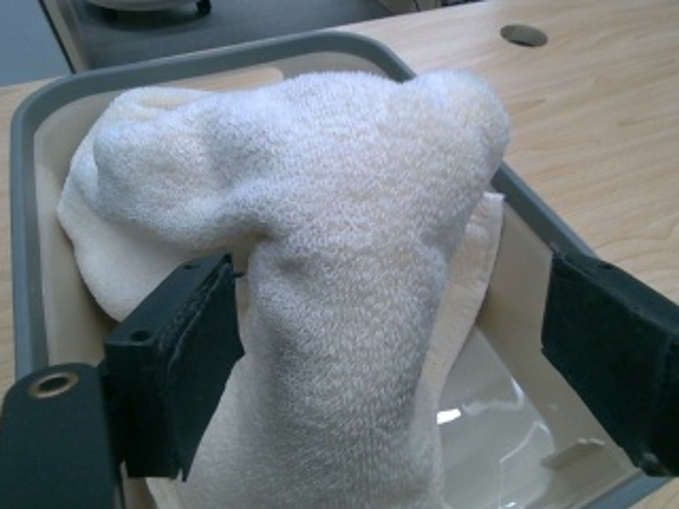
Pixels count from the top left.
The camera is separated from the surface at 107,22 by 165.9 cm.
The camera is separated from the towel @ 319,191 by 11.2 cm.
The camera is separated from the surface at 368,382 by 11.0 cm.
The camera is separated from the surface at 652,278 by 28.1 cm.
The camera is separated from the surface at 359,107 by 12.1 cm.
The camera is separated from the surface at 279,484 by 11.7 cm.
